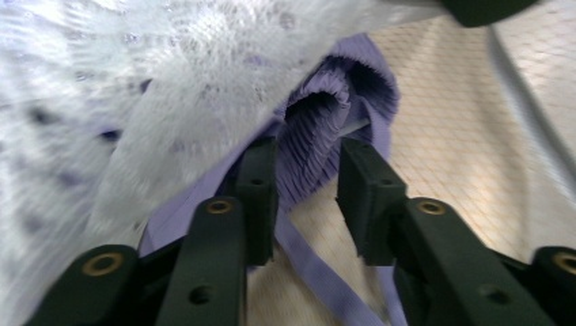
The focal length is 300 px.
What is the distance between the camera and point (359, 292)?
0.115 meters

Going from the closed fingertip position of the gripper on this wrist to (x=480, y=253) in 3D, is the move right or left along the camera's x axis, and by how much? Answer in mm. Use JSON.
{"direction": "right", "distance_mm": 26}

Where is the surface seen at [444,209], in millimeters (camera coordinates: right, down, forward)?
(37, 11, 69)

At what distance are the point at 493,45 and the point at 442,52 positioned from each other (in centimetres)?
3.2

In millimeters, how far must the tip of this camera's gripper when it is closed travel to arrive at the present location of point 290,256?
34

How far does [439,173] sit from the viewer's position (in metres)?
0.137

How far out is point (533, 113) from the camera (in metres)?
0.153

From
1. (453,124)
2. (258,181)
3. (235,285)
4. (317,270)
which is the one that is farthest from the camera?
(453,124)

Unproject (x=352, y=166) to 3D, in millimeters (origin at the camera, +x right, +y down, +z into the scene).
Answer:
(20, 1, 90)

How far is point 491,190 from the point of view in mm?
134

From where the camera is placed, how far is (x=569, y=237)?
0.126m

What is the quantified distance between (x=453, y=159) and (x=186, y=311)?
138mm

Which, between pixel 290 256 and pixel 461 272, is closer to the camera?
pixel 461 272

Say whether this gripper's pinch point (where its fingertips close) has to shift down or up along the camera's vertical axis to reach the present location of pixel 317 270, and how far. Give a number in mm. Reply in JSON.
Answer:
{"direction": "down", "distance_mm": 37}

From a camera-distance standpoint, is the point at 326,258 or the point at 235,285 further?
the point at 326,258

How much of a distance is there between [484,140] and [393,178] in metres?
0.099

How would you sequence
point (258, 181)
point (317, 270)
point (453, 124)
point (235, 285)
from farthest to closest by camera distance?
point (453, 124), point (317, 270), point (258, 181), point (235, 285)

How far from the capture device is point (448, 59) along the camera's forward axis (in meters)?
0.174

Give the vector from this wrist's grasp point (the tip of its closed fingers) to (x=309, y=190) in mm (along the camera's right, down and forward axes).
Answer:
(-1, 6, 16)

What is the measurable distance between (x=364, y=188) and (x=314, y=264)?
0.054m

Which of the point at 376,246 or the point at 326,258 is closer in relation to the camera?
the point at 376,246

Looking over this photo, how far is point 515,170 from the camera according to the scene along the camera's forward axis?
139mm

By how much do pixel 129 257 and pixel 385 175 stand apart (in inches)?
2.50

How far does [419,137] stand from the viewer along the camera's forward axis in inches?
5.81

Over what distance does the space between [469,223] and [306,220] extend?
71 mm

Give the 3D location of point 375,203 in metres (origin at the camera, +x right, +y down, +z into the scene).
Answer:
(0.023, 0.011, 0.076)

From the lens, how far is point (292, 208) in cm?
13.2
